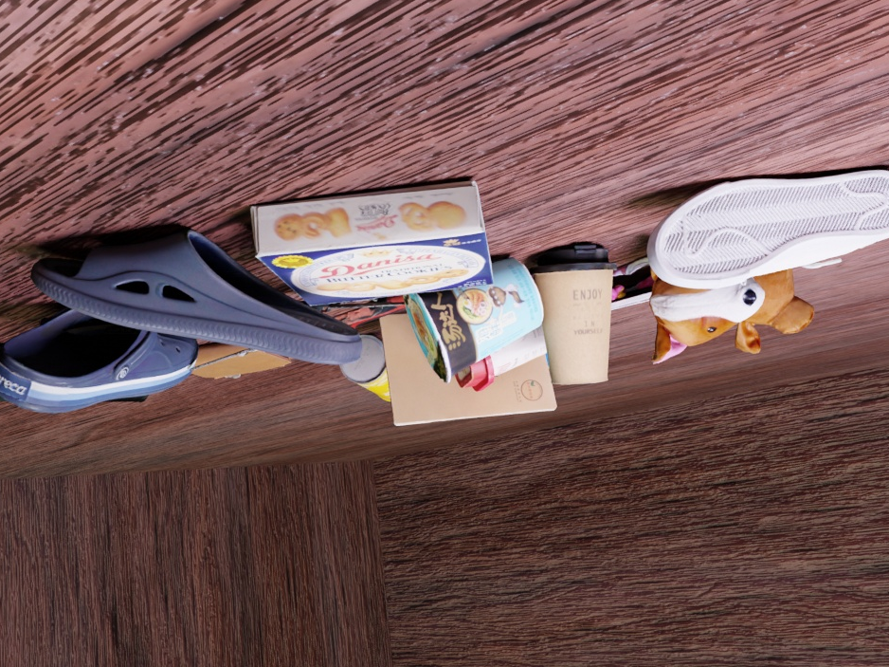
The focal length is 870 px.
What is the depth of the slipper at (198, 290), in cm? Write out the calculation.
Opposite edges: (31, 271), (359, 334)
Actual size across the line of sight ≈ 27.9 cm
Apparent size = √((359 − 31)² + (334 − 271)²) = 334 px
Depth = focal length × actual size ÷ apparent size = 870 × 27.9 ÷ 334 = 72.7 cm
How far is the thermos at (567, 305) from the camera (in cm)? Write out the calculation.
Opposite edges: (569, 243), (596, 383)
Actual size across the line of sight ≈ 15.1 cm
Apparent size = √((596 − 569)² + (383 − 243)²) = 143 px
Depth = focal length × actual size ÷ apparent size = 870 × 15.1 ÷ 143 = 91.9 cm
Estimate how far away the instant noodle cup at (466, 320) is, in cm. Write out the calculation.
Opposite edges: (418, 342), (538, 290)
Actual size across the line of sight ≈ 13.4 cm
Apparent size = √((538 − 418)² + (342 − 290)²) = 131 px
Depth = focal length × actual size ÷ apparent size = 870 × 13.4 ÷ 131 = 89.0 cm
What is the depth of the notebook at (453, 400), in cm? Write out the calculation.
Opposite edges: (387, 370), (549, 370)
Actual size across the line of sight ≈ 20.3 cm
Apparent size = 549 − 387 = 162 px
Depth = focal length × actual size ÷ apparent size = 870 × 20.3 ÷ 162 = 109.0 cm
